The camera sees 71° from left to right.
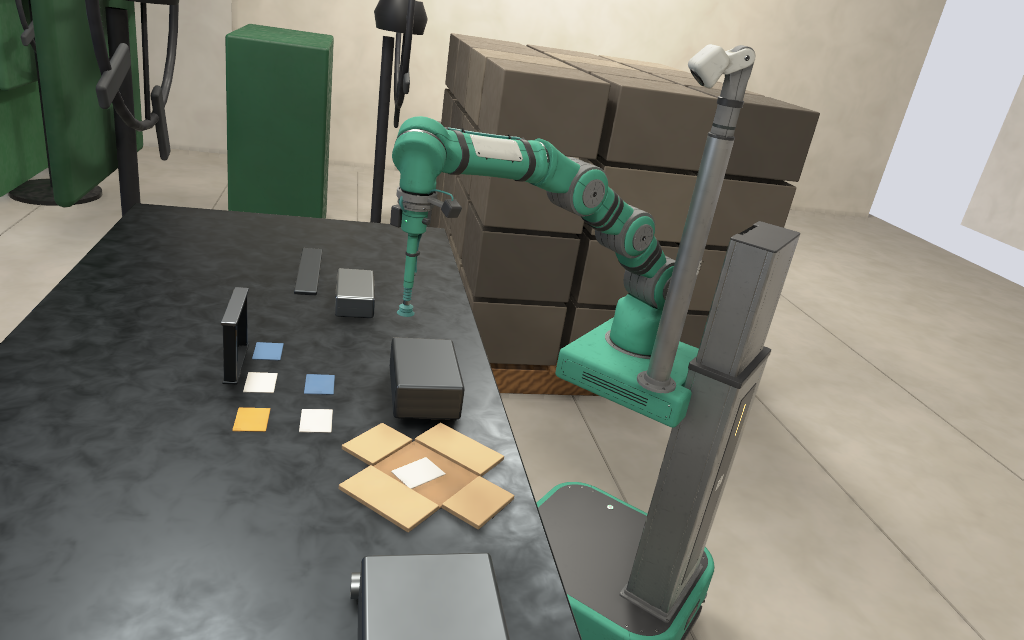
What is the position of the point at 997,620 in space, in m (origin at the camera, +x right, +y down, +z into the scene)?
(1.641, 1.016, 2.410)

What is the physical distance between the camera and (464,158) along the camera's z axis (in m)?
1.214

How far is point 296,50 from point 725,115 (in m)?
3.254

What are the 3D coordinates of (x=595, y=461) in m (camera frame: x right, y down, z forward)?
(0.341, 0.578, 2.910)

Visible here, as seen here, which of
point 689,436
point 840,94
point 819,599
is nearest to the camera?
point 689,436

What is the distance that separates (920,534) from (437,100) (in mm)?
5289

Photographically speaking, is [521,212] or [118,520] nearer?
[118,520]

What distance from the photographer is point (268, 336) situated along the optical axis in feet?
5.540

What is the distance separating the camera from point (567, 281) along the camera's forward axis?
10.223 feet

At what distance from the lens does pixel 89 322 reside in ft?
5.328

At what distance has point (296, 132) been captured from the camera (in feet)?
13.635

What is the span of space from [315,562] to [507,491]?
35.8cm

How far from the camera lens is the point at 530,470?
2789 mm

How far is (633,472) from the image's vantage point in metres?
2.879

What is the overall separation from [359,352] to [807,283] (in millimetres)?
4651

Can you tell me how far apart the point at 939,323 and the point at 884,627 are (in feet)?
11.465

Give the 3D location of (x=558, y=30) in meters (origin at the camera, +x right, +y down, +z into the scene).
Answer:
(0.426, -2.652, 6.532)

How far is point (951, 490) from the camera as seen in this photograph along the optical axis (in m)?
3.109

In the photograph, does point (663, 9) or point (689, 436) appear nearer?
point (689, 436)

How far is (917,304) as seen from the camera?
17.803ft

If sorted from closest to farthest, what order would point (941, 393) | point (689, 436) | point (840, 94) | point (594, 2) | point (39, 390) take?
point (39, 390)
point (689, 436)
point (941, 393)
point (594, 2)
point (840, 94)

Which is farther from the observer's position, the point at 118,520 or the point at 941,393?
the point at 941,393

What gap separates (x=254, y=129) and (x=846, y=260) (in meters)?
4.956
